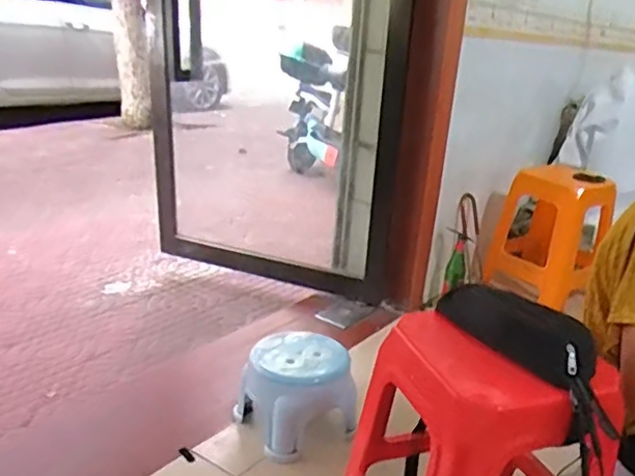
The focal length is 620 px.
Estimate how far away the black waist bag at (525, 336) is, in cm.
97.4
